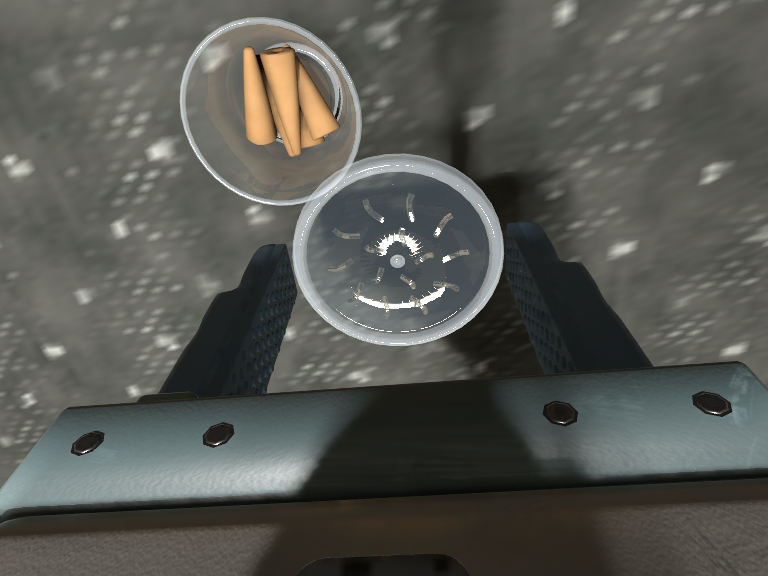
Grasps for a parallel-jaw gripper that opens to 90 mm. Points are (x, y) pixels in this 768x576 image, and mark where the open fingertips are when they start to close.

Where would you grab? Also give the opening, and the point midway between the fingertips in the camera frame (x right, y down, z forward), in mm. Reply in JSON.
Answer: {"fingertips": [[228, 32], [348, 150]], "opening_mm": 68, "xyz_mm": [-40, -84, 211]}

